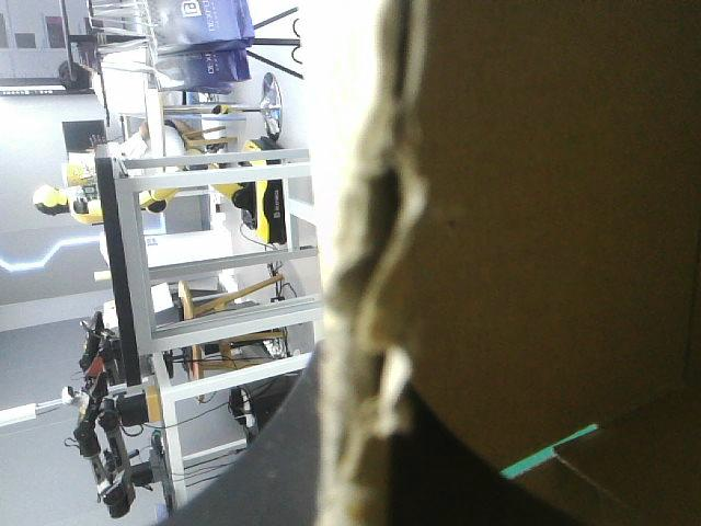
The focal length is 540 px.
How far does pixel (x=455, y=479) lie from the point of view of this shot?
Pixel (x=455, y=479) sits 0.067 meters from the camera.
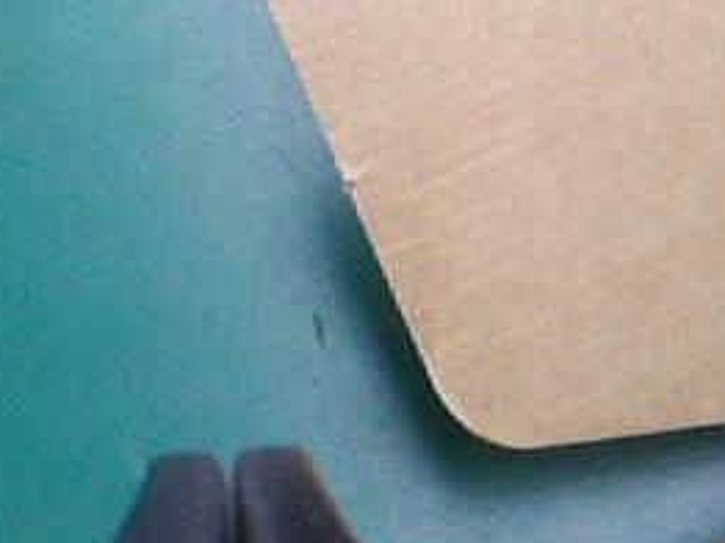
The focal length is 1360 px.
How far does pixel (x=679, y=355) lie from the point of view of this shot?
Pixel (x=679, y=355) sits 0.289 meters from the camera.
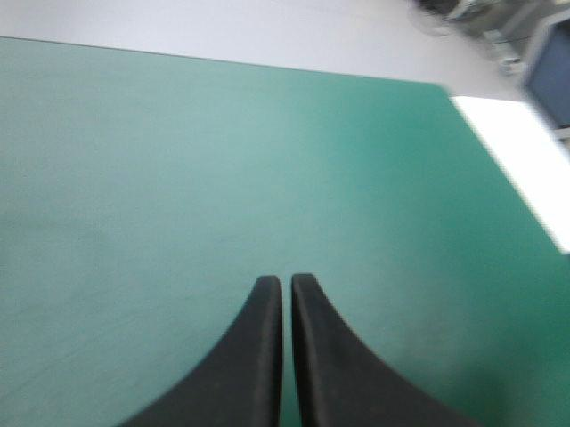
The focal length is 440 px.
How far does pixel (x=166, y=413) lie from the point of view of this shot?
Pixel (x=166, y=413) sits 0.062 meters from the camera.
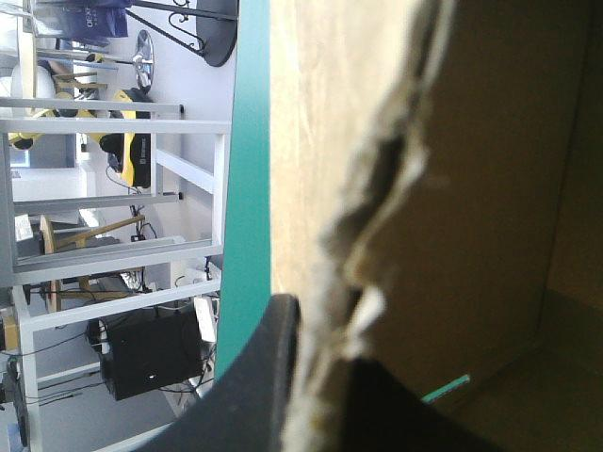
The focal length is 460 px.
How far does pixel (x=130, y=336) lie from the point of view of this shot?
Pixel (x=130, y=336) sits 3.201 meters from the camera.
